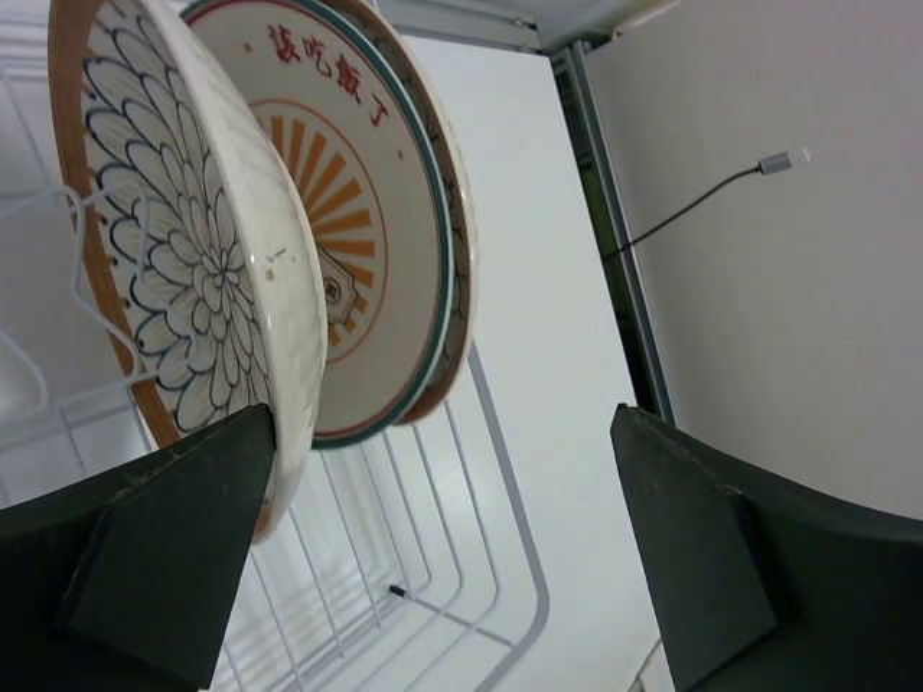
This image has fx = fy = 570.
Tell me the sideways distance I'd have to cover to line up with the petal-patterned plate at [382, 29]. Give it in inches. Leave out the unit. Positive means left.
0.9
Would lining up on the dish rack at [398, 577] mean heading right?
No
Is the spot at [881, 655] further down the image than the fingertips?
Yes
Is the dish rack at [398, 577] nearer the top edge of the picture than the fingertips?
No
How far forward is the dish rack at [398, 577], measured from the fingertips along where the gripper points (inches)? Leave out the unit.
2.1
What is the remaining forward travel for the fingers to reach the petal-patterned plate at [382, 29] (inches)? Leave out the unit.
5.3
